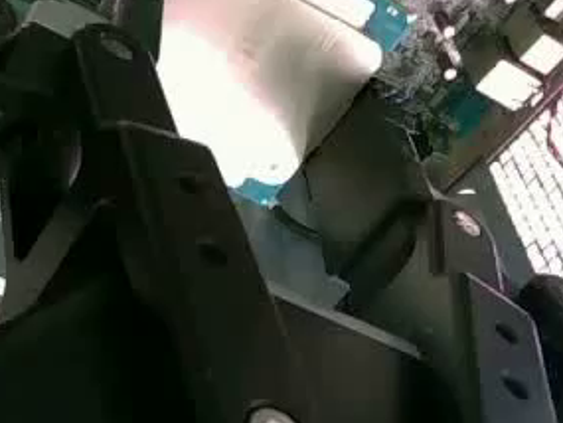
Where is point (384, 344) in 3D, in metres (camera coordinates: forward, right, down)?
(0.094, 0.011, 0.015)

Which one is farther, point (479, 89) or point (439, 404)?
point (479, 89)

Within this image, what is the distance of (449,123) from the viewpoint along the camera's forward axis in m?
0.376

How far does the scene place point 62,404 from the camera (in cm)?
6.5

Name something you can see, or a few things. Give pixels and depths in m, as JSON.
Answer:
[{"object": "cpu cover", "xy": [267, 52], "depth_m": 0.150}]

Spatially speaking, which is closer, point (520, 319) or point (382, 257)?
point (520, 319)

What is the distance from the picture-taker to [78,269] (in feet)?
0.288

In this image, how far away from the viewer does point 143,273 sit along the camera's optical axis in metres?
0.076

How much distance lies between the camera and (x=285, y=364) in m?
0.071

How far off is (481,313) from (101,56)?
2.27 inches

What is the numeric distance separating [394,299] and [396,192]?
2.2 cm

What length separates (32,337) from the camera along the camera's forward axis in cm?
6.9

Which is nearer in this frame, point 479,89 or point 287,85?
point 287,85

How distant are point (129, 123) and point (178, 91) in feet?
0.189

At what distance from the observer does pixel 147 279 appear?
0.245 feet

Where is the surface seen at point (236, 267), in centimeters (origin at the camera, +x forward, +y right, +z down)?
(7.8, -0.5, 0.5)

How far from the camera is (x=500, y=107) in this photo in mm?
355
